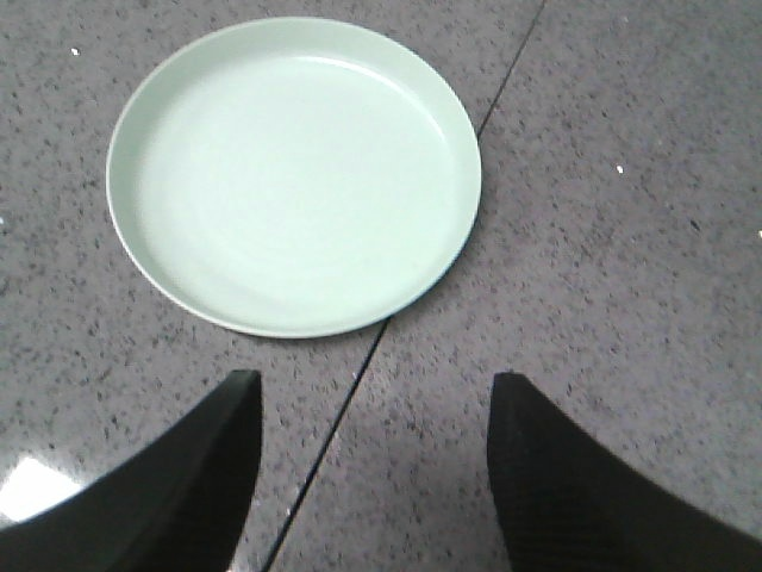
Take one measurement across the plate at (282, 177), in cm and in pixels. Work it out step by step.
Physical span ~ 17.9 cm
Endpoints: (106, 177), (480, 177)
Span in the image = 480 - 106 = 374 px
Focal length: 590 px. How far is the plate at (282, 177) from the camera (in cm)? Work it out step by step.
Distance = focal length * physical span / span in the image = 590 * 17.9 / 374 = 28.2 cm
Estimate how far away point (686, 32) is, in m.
0.377
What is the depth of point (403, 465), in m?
0.251
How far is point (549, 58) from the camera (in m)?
0.358
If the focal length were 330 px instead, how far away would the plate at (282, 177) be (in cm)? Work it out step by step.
Distance = focal length * physical span / span in the image = 330 * 17.9 / 374 = 15.8 cm
